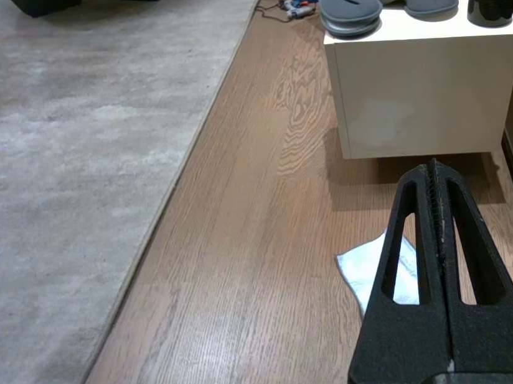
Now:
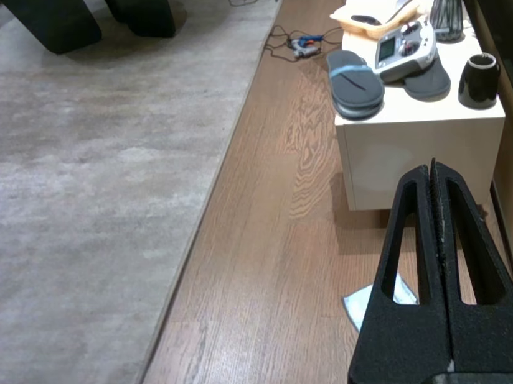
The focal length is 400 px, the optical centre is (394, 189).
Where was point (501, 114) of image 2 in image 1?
out of view
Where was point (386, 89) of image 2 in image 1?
[384, 10]
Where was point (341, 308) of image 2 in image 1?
[334, 267]
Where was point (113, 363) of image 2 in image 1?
[68, 328]
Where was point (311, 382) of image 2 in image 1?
[298, 348]
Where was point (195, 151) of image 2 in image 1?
[175, 109]
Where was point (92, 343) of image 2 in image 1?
[46, 307]
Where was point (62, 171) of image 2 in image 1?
[28, 129]
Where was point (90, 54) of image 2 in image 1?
[68, 17]
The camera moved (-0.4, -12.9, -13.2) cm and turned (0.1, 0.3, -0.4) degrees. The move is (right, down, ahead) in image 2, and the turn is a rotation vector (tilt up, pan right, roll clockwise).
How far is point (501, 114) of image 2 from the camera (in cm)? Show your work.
Match in image 1: out of view, so can't triangulate
Estimated depth ≈ 89.7 cm
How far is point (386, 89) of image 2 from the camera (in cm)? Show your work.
Match in image 1: (384, 10)
Lens distortion: small
With the camera's turn undone = (384, 10) rotated by (-0.1, -0.3, 0.4) degrees = (383, 11)
Shift in y = 11 - 89 = -78 px
Pixels from centre = 11 - 189 = -178 px
Depth = (focal length · move down - pixels from centre · move ahead) / shift = (400 · (-12.9) - (-178) · (-13.2)) / (-78) = (-5160 - 2349.6) / (-78) = -7509.6 / (-78) = 96.3 cm
